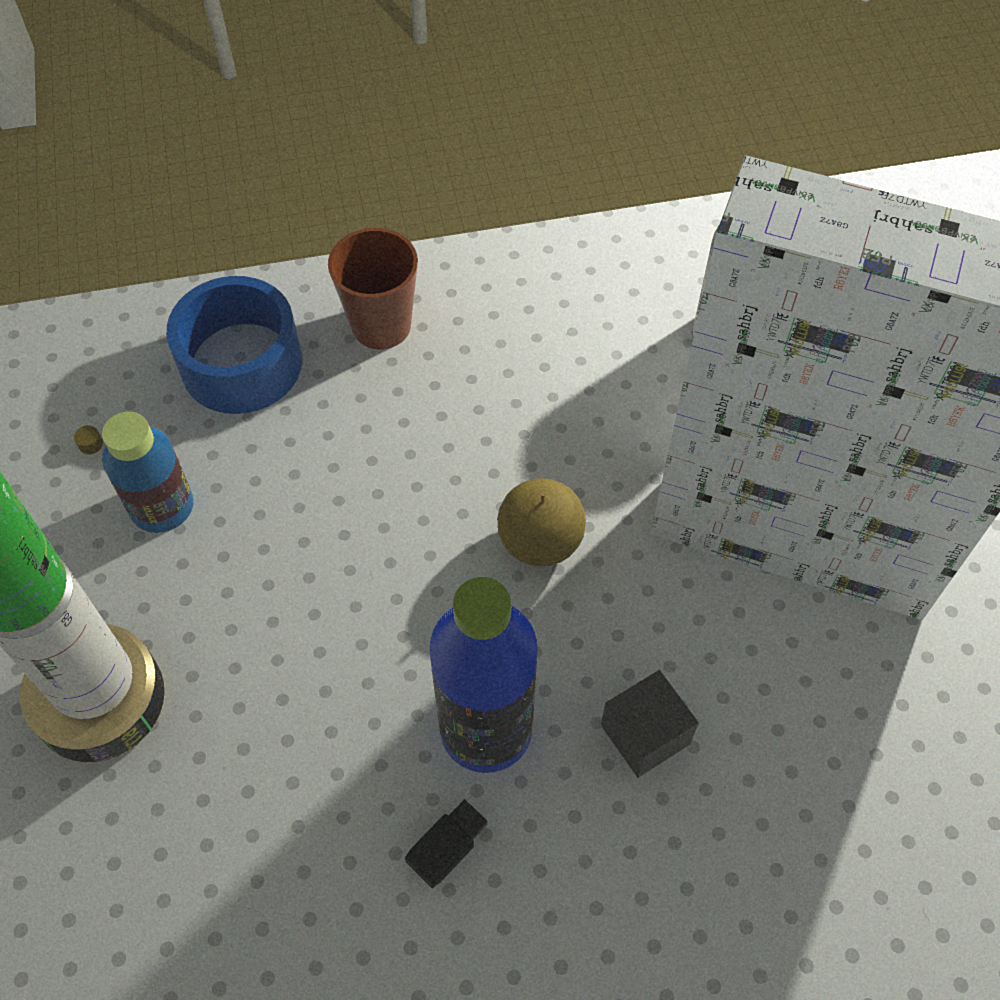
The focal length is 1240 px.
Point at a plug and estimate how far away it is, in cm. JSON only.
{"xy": [446, 843], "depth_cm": 75.1}
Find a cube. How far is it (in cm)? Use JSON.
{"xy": [648, 723], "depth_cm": 76.3}
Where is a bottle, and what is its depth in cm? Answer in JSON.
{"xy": [484, 677], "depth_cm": 66.5}
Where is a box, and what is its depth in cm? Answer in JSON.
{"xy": [841, 390], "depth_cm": 67.0}
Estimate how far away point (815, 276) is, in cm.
60.5
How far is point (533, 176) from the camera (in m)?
2.258
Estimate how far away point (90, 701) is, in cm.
74.8
